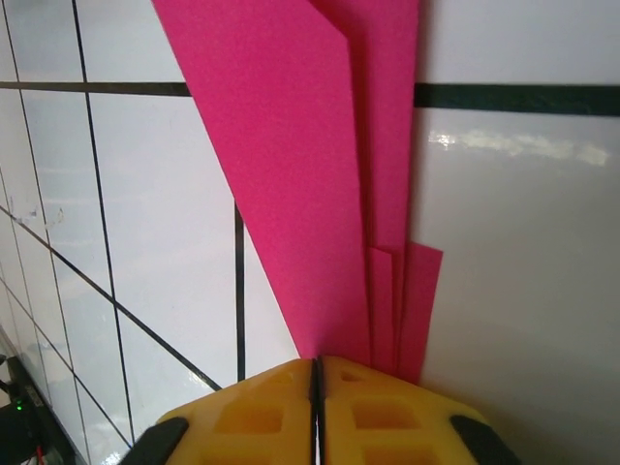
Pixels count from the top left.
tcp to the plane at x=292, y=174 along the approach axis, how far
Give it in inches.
0.4 inches

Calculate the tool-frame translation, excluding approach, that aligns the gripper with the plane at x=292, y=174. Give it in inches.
left: 0.2 inches, up: 1.9 inches

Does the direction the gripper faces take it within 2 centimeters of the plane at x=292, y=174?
no

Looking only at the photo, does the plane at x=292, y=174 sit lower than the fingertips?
no

